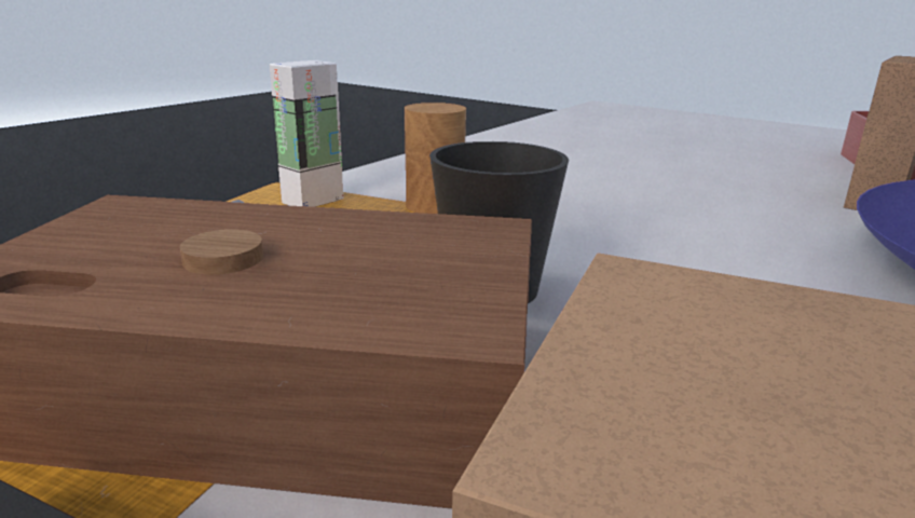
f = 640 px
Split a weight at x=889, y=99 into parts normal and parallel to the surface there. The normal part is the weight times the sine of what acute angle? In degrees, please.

about 0 deg

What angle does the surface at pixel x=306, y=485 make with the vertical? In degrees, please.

about 0 deg

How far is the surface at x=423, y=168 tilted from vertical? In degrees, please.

about 0 deg

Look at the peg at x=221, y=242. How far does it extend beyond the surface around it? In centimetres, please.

about 0.7 cm

